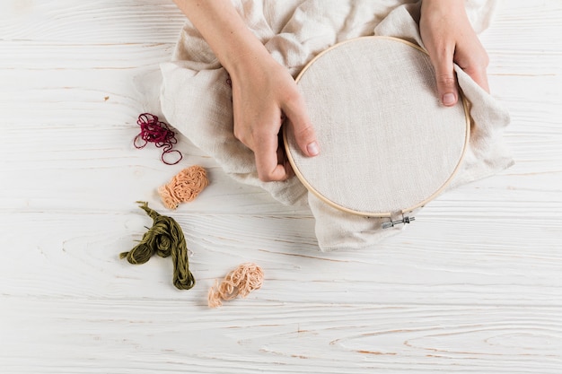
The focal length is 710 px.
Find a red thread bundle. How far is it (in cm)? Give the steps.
Position in the image: (156, 135)
Edge pixels: (138, 116), (180, 160)
Size in pixels = sqrt((180 - 138)^2 + (160 - 116)^2) = 61 px
Physical size ≈ 7.2 cm
Distance = focal length * physical size / size in pixels = 710 * 7.2 / 61 = 83.8 cm
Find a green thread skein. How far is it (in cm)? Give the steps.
Position in the image: (163, 247)
Edge pixels: (136, 202), (191, 287)
Size in pixels = sqrt((191 - 136)^2 + (287 - 202)^2) = 101 px
Physical size ≈ 11.5 cm
Distance = focal length * physical size / size in pixels = 710 * 11.5 / 101 = 80.8 cm
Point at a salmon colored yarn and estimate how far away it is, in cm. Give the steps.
Position in the image: (236, 284)
Edge pixels: (207, 301), (261, 269)
Size in pixels = sqrt((261 - 207)^2 + (301 - 269)^2) = 63 px
Physical size ≈ 7.0 cm
Distance = focal length * physical size / size in pixels = 710 * 7.0 / 63 = 78.9 cm
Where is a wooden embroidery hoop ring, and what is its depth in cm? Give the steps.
Position in the image: (317, 160)
Edge pixels: (283, 138), (468, 134)
Size in pixels = sqrt((468 - 283)^2 + (138 - 134)^2) = 185 px
Physical size ≈ 19.3 cm
Distance = focal length * physical size / size in pixels = 710 * 19.3 / 185 = 74.1 cm
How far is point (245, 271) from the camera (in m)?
0.792
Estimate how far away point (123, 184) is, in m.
0.833
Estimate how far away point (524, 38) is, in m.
0.844
